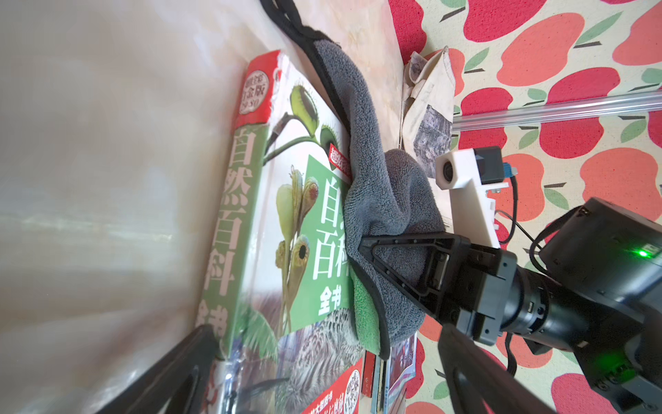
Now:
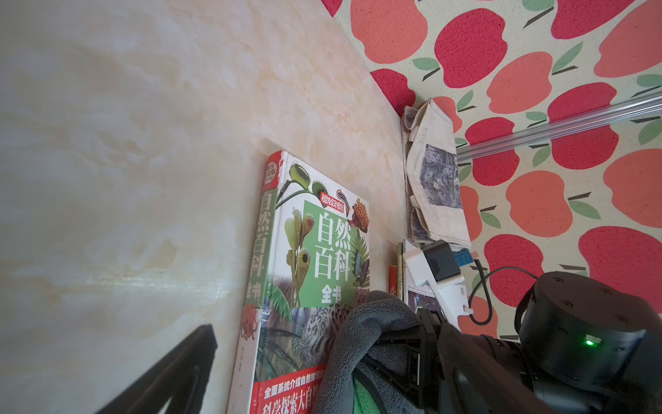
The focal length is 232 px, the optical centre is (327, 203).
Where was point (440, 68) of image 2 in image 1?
[465, 9]
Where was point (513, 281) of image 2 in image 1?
hidden
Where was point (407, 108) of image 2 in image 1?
[414, 54]
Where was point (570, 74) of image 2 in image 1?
[590, 51]
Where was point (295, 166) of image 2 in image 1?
[299, 89]
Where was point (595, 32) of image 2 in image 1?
[640, 2]
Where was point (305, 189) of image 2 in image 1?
[311, 136]
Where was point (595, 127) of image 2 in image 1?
[586, 117]
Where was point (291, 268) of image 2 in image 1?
[282, 272]
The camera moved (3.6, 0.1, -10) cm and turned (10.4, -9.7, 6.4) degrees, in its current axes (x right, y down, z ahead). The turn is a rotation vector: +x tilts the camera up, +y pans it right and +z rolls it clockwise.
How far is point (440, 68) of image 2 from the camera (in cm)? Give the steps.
In image 1: (465, 9)
Lens distortion: small, but non-square pixels can throw off triangulation
Estimated depth ≈ 56.2 cm
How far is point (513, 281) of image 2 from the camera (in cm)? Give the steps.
In image 1: hidden, so can't triangulate
Estimated depth ≈ 64.8 cm
